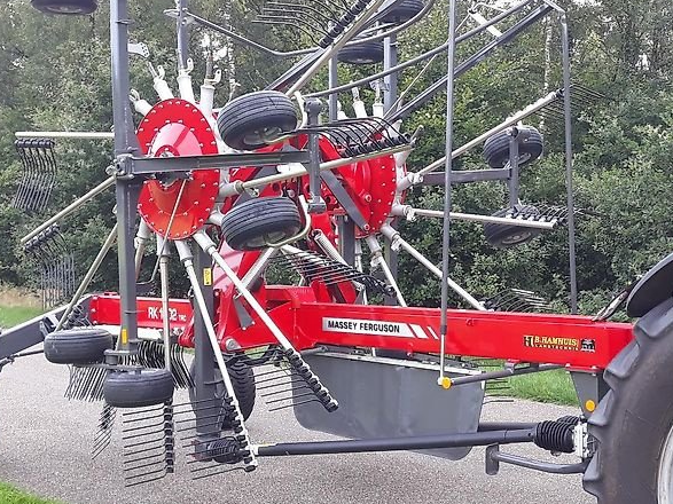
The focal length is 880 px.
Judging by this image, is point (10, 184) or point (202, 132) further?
point (10, 184)

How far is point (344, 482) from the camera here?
5328 millimetres

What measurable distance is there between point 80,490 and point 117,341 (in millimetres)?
1105

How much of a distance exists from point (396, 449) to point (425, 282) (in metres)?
8.33

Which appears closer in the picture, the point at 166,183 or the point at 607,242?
the point at 166,183

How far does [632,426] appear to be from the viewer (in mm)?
2635

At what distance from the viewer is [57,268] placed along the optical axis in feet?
20.2

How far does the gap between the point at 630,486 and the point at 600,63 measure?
1729 cm

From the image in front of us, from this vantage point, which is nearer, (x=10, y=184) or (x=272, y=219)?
(x=272, y=219)

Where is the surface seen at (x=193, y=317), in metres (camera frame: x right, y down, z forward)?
(-0.77, 0.35, 4.71)

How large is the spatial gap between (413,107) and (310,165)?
1.23 m

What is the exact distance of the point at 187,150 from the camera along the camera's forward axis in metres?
4.50

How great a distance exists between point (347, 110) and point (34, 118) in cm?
1211

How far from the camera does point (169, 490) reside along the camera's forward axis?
521 cm

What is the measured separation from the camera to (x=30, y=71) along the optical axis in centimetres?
2664

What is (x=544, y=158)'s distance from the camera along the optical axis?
13552mm

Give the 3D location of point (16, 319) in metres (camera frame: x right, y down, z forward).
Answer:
(-5.38, 1.13, 14.63)

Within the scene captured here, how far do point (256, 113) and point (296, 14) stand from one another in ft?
4.10

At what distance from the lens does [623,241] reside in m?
12.6

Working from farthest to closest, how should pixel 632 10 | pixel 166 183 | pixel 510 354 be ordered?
pixel 632 10, pixel 166 183, pixel 510 354

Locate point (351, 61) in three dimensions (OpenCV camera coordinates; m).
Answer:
(0.10, -1.27, 5.87)

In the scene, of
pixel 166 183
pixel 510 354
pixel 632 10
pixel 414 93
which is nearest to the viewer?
pixel 510 354

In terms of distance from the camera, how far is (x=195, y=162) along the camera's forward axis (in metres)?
4.12
